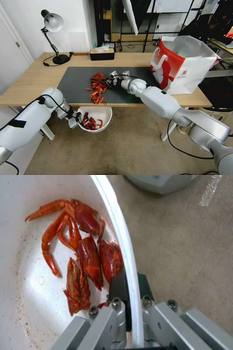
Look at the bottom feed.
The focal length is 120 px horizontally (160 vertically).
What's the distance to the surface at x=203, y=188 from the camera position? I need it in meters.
0.618 meters
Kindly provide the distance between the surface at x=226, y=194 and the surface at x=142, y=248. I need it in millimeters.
458 millimeters
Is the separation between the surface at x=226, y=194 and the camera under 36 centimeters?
No
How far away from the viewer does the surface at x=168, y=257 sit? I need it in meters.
0.675 meters
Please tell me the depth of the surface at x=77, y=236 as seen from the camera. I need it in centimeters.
17.8 centimeters
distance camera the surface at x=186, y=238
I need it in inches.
25.4 inches
